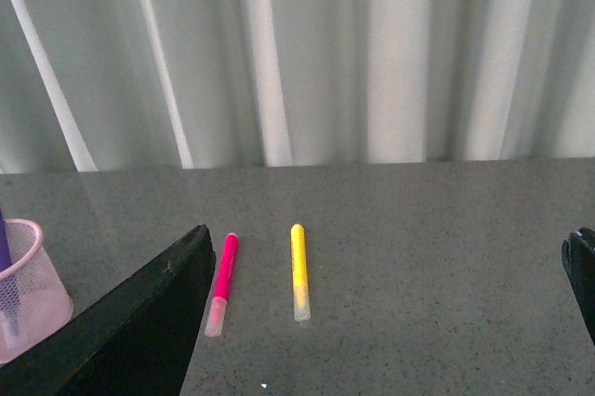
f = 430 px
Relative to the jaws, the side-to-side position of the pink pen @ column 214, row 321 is 13.5 centimetres left.
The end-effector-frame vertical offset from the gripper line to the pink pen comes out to 28.3 centimetres down.
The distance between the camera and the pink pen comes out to 41.0 centimetres.
